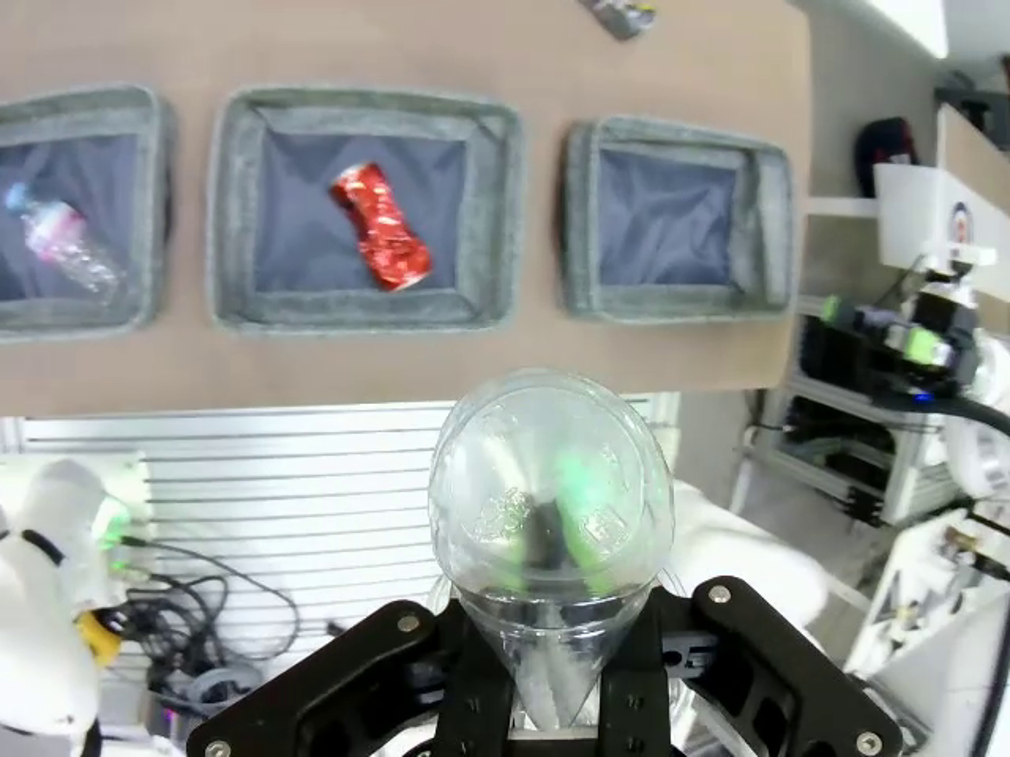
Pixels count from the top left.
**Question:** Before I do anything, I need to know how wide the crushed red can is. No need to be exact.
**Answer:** I'd put it at 46 mm.

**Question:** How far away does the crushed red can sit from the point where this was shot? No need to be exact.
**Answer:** Maybe 513 mm.

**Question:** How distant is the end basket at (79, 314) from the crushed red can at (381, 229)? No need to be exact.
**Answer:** It comes to 325 mm.

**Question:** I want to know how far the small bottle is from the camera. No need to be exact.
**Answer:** 399 mm, roughly.

